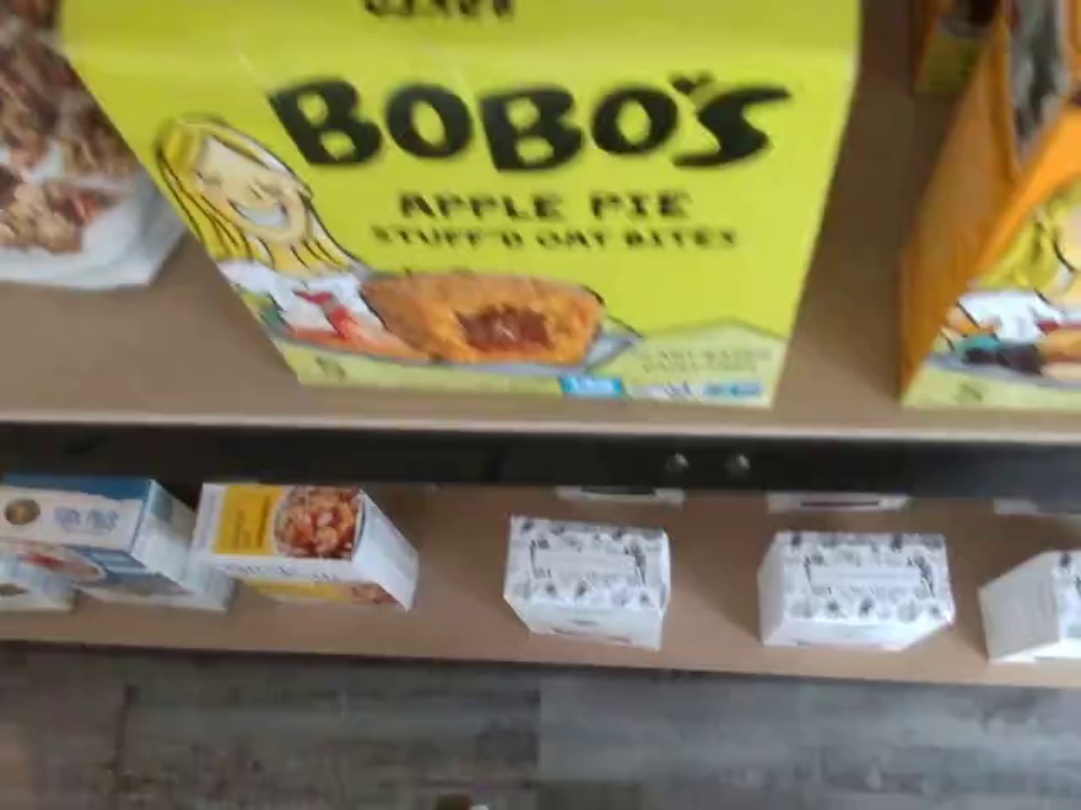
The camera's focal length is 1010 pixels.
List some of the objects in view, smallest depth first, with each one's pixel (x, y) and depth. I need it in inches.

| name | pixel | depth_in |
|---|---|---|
| yellow Bobo's box | [571, 198] | 8.9 |
| orange box | [992, 274] | 9.6 |
| orange box | [950, 32] | 12.5 |
| granola bag | [78, 210] | 12.7 |
| white patterned box | [880, 591] | 29.7 |
| white patterned box | [568, 579] | 30.8 |
| white and yellow box | [1032, 611] | 31.2 |
| white and yellow box | [333, 544] | 31.3 |
| blue and white box | [114, 539] | 32.0 |
| white and yellow box | [24, 584] | 36.0 |

